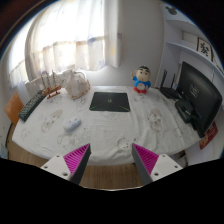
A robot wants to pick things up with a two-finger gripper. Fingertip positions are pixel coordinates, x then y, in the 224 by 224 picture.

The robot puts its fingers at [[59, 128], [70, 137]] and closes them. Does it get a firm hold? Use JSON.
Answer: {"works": false, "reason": "misses"}

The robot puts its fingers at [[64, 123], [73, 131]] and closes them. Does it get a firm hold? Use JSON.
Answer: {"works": true}

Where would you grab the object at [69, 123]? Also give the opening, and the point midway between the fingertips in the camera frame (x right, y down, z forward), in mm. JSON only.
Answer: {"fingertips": [[68, 119], [76, 129]], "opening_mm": 90, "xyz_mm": [-211, 66, 427]}

